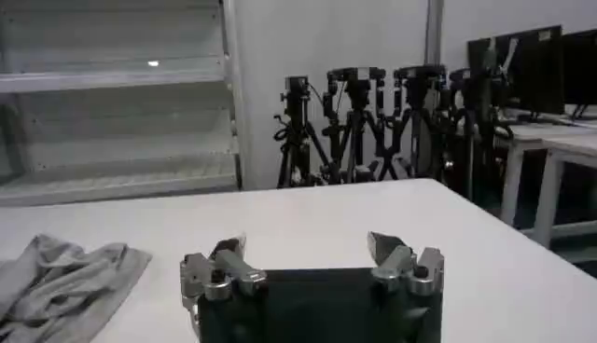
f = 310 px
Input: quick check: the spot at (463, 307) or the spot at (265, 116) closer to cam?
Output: The spot at (463, 307)
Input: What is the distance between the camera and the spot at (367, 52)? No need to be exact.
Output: Around 1.7 meters
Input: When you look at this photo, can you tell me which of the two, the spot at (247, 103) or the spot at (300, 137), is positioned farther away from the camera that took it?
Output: The spot at (247, 103)
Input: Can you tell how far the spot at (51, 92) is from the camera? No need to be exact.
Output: Around 1.3 meters
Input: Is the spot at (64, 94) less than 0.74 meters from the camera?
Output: No
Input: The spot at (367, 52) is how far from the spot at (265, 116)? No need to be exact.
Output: Around 0.6 meters
